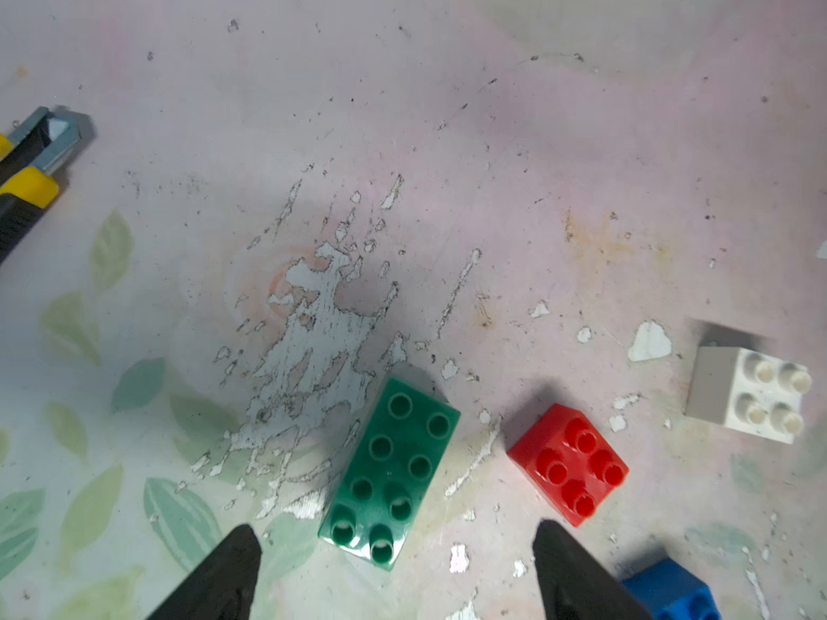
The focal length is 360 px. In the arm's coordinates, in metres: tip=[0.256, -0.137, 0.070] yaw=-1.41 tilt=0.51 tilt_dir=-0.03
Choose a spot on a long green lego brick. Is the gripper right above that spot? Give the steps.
Long green lego brick: pixel (389, 471)
Where the gripper would land: (385, 471)
Offset right in the picture ≈ 0.001 m
Offset up in the picture ≈ 0.000 m
Picture right, in the arm's axes = (cos(yaw), sin(yaw)) = (cos(-1.41), sin(-1.41)) = (0.160, -0.987)
Picture up, in the arm's axes = (-sin(yaw), cos(yaw)) = (0.987, 0.160)
Move = offset right * picture right + offset up * picture up = 0.001 * (0.160, -0.987) + 0.000 * (0.987, 0.160) = (0.000, -0.001) m
New position = tip + move = (0.256, -0.137) + (0.000, -0.001) = (0.256, -0.138) m
Length of the move = sqrt(0.000^2 + (-0.001)^2) = 0.001 m
Lined up (within 0.02 m)? 0.001 < 0.02, so yes
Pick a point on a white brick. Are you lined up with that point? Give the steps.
White brick: pixel (746, 394)
Where the gripper would land: (385, 471)
Offset right in the picture ≈ 0.148 m
Offset up in the picture ≈ 0.024 m
Picture right, in the arm's axes = (cos(yaw), sin(yaw)) = (cos(-1.41), sin(-1.41)) = (0.160, -0.987)
Picture up, in the arm's axes = (-sin(yaw), cos(yaw)) = (0.987, 0.160)
Move = offset right * picture right + offset up * picture up = 0.148 * (0.160, -0.987) + 0.024 * (0.987, 0.160) = (0.047, -0.142) m
New position = tip + move = (0.256, -0.137) + (0.047, -0.142) = (0.303, -0.279) m
Length of the move = sqrt(0.047^2 + (-0.142)^2) = 0.150 m
Lined up (within 0.02 m)? 0.150 >= 0.02, so no
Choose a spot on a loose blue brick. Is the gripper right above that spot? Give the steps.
Loose blue brick: pixel (669, 592)
Where the gripper would land: (385, 471)
Offset right in the picture ≈ 0.118 m
Offset up in the picture ≈ -0.053 m
Picture right, in the arm's axes = (cos(yaw), sin(yaw)) = (cos(-1.41), sin(-1.41)) = (0.160, -0.987)
Picture up, in the arm's axes = (-sin(yaw), cos(yaw)) = (0.987, 0.160)
Move = offset right * picture right + offset up * picture up = 0.118 * (0.160, -0.987) + (-0.053) * (0.987, 0.160) = (-0.033, -0.125) m
New position = tip + move = (0.256, -0.137) + (-0.033, -0.125) = (0.223, -0.262) m
Length of the move = sqrt((-0.033)^2 + (-0.125)^2) = 0.129 m
Lined up (within 0.02 m)? 0.129 >= 0.02, so no
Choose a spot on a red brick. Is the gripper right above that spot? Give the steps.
Red brick: pixel (567, 463)
Where the gripper would land: (385, 471)
Offset right in the picture ≈ 0.072 m
Offset up in the picture ≈ -0.001 m
Picture right, in the arm's axes = (cos(yaw), sin(yaw)) = (cos(-1.41), sin(-1.41)) = (0.160, -0.987)
Picture up, in the arm's axes = (-sin(yaw), cos(yaw)) = (0.987, 0.160)
Move = offset right * picture right + offset up * picture up = 0.072 * (0.160, -0.987) + (-0.001) * (0.987, 0.160) = (0.011, -0.071) m
New position = tip + move = (0.256, -0.137) + (0.011, -0.071) = (0.267, -0.208) m
Length of the move = sqrt(0.011^2 + (-0.071)^2) = 0.072 m
Lined up (within 0.02 m)? 0.072 >= 0.02, so no
